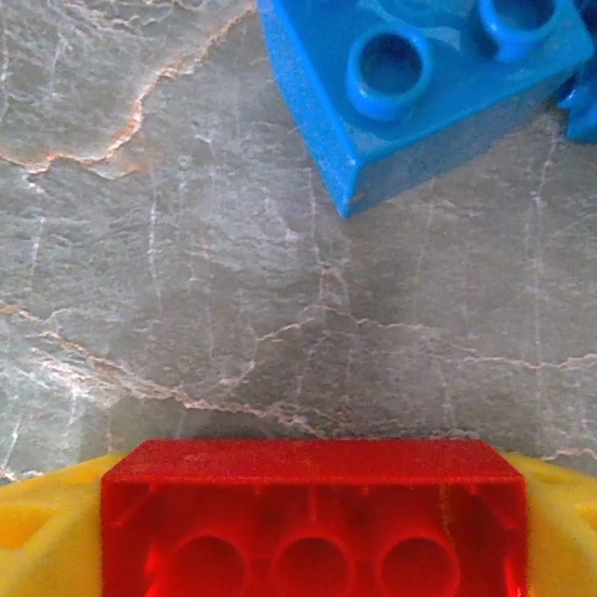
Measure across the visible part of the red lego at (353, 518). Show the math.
Physical size ≈ 6.7 cm
Opposite edges: (101, 518), (526, 518)
Size in the image = 526 - 101 = 425 px
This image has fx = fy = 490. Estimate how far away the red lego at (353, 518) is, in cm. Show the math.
Depth = focal length × physical size / size in the image = 490 × 6.7 / 425 = 7.7 cm
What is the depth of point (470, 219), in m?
0.09
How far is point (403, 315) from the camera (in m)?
0.09
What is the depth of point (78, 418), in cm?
9.4
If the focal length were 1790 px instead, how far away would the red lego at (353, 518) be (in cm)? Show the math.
Depth = focal length × physical size / size in the image = 1790 × 6.7 / 425 = 28.2 cm
